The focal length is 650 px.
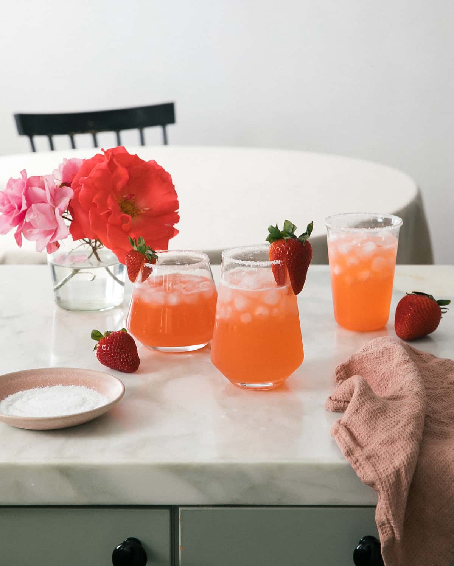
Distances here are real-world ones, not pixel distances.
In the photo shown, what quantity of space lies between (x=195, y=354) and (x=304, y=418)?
0.70ft

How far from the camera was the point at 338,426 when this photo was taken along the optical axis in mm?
631

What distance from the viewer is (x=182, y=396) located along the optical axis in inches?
29.0

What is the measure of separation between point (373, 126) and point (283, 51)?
0.61 meters

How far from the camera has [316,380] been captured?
30.6 inches

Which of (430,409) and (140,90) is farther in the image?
(140,90)

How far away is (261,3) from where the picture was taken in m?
3.21

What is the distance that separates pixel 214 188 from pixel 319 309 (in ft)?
2.75

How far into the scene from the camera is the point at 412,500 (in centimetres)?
59

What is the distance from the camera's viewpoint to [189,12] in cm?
324

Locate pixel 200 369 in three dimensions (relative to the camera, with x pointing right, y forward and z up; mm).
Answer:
(-33, 808, -107)

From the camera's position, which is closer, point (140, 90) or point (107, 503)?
point (107, 503)

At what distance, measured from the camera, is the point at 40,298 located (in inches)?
42.0

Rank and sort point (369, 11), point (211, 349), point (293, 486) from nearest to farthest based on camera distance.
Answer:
1. point (293, 486)
2. point (211, 349)
3. point (369, 11)

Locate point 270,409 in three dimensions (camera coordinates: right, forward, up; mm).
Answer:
(47, 706, -137)

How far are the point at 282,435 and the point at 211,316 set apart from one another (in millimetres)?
229

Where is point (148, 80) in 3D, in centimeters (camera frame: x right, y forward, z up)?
(-41, 337, 105)

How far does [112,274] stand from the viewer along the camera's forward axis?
0.99 meters

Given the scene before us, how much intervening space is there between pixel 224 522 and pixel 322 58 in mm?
3039

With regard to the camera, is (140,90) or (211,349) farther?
(140,90)

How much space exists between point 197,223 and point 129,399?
797 millimetres

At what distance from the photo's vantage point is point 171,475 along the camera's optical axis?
0.61 meters

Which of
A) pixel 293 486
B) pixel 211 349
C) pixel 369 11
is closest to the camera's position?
pixel 293 486
